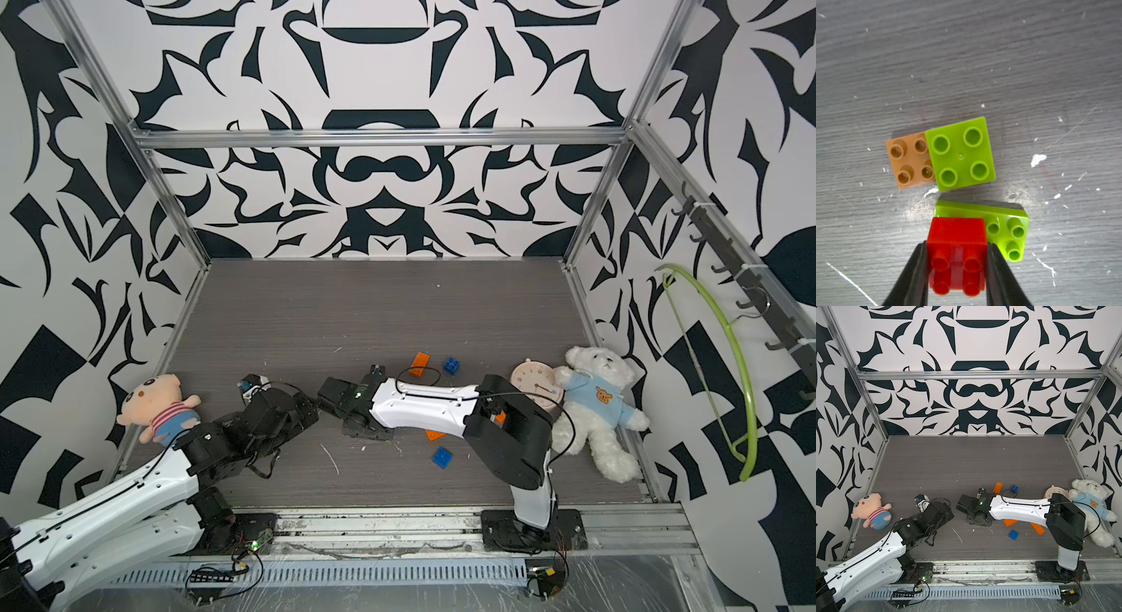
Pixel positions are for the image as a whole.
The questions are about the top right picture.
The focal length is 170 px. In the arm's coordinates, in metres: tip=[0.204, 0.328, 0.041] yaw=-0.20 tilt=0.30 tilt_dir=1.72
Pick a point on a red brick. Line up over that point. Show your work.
Red brick: at (957, 230)
Going straight down, the gripper lands at: (964, 251)
Offset right in the picture ~ -0.004 m
Offset up in the picture ~ 0.010 m
Picture right, in the arm's axes = (cos(yaw), sin(yaw)) = (cos(-0.20), sin(-0.20)) = (0.980, -0.199)
Picture up, in the arm's axes = (-sin(yaw), cos(yaw)) = (0.199, 0.980)
Move = offset right * picture right + offset up * picture up = -0.004 * (0.980, -0.199) + 0.010 * (0.199, 0.980) = (-0.002, 0.011) m
New position = tip + move = (0.204, 0.328) + (-0.002, 0.011) = (0.202, 0.339) m
Length of the move = sqrt((-0.002)**2 + 0.011**2) = 0.011 m
Lined up to begin with (within 0.02 m)? 0.011 < 0.02, so yes
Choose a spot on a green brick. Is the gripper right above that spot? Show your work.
Green brick: at (1005, 225)
Going straight down, the gripper lands at: (964, 251)
Offset right in the picture ~ 0.025 m
Offset up in the picture ~ 0.005 m
Picture right, in the arm's axes = (cos(yaw), sin(yaw)) = (cos(-0.20), sin(-0.20)) = (0.980, -0.199)
Picture up, in the arm's axes = (-sin(yaw), cos(yaw)) = (0.199, 0.980)
Move = offset right * picture right + offset up * picture up = 0.025 * (0.980, -0.199) + 0.005 * (0.199, 0.980) = (0.025, 0.000) m
New position = tip + move = (0.204, 0.328) + (0.025, 0.000) = (0.229, 0.328) m
Length of the move = sqrt(0.025**2 + 0.000**2) = 0.025 m
Lined up (within 0.02 m)? 0.025 >= 0.02, so no
